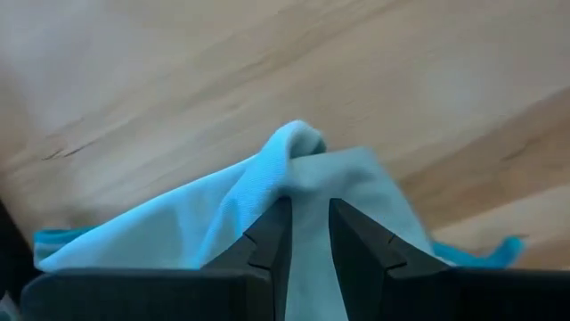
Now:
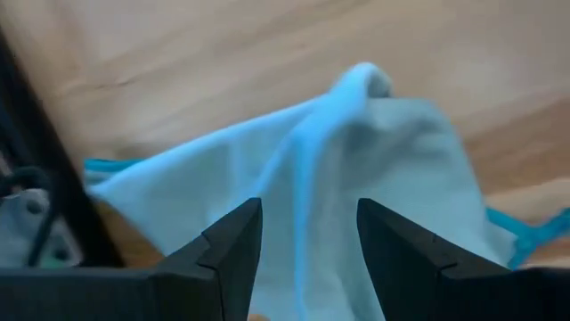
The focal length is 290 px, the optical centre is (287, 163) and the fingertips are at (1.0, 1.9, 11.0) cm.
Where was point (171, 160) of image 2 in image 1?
[119, 227]
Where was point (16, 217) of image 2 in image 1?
out of view
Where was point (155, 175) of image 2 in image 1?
[106, 242]
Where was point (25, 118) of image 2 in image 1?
out of view
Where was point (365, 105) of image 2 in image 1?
[289, 167]
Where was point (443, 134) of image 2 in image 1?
[377, 180]
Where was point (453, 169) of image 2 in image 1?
[393, 211]
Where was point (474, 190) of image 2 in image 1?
[417, 228]
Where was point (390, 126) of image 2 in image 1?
[319, 182]
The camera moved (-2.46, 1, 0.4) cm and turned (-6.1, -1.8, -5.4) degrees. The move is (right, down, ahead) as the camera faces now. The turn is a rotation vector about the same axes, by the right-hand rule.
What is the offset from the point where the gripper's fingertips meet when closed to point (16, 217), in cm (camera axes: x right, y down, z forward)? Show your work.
Match in image 1: out of view, so can't triangulate
Estimated depth ~ 16.9 cm
Right of the camera ~ -16.0 cm
Down from the camera ~ 3.2 cm
Offset = (right, down, depth) - fingertips = (-16.0, 3.2, 16.9) - (1.0, 1.9, 11.0) = (-17.0, 1.3, 5.9) cm
Between the fingers? no
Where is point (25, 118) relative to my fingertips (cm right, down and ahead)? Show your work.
Match in image 1: out of view, so can't triangulate
Estimated depth ~ 16.9 cm
Right of the camera ~ -15.5 cm
Down from the camera ~ -2.7 cm
Offset = (right, down, depth) - fingertips = (-15.5, -2.7, 16.9) - (1.0, 1.9, 11.0) = (-16.5, -4.6, 5.9) cm
Between the fingers? no
